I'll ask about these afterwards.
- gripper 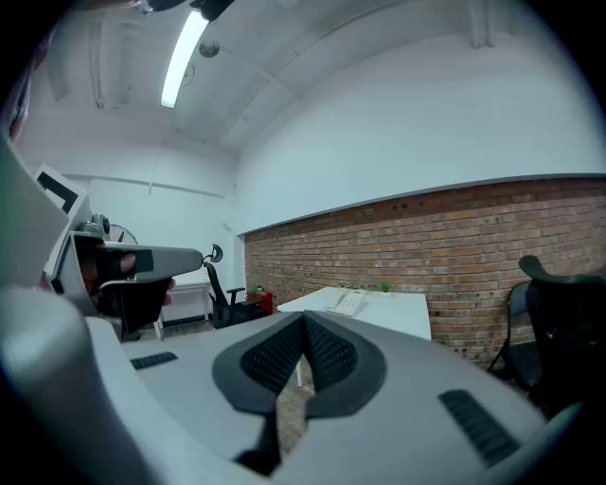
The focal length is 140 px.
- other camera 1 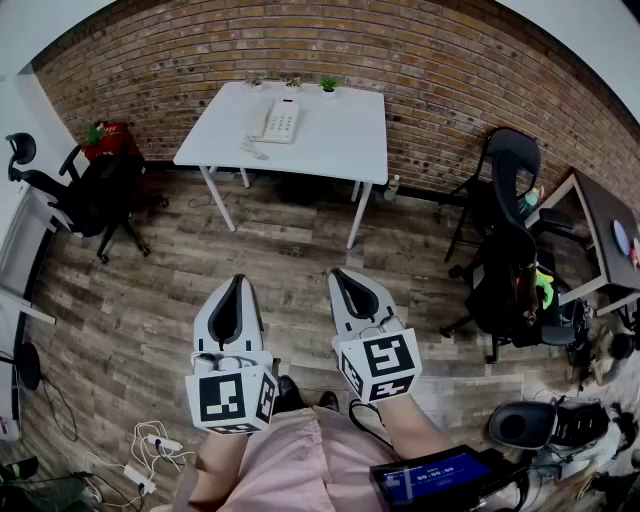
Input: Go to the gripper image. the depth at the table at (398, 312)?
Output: The depth at the table at (398, 312) is 0.60 m.
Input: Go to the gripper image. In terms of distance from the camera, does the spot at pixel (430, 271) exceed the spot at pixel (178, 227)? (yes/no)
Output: no
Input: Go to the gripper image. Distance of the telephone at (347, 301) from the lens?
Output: Along the camera's viewing axis, the telephone at (347, 301) is 0.73 m out.
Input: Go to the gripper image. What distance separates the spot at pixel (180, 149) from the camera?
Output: The distance between the lens and the spot at pixel (180, 149) is 1.73 m.
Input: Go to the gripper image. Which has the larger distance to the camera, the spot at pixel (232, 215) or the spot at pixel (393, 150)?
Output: Given the spot at pixel (232, 215) and the spot at pixel (393, 150), the farther one from the lens is the spot at pixel (232, 215).
